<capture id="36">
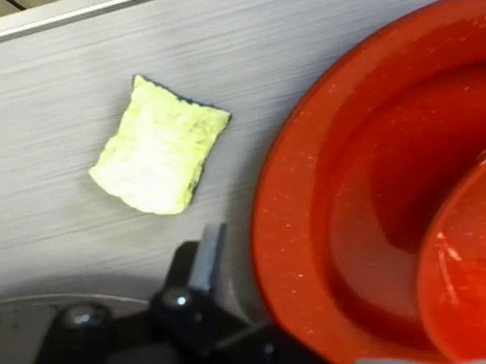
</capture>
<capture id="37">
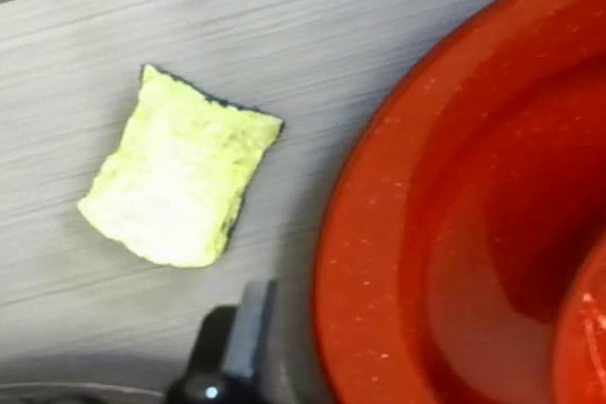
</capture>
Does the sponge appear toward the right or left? Left.
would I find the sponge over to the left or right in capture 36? Left.
